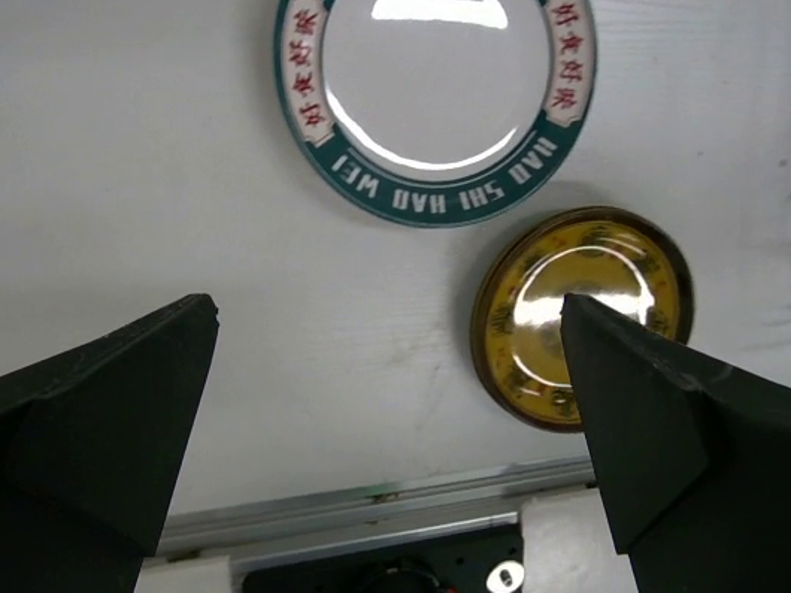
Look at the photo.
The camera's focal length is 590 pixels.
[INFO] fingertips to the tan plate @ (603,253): 26.0 cm.
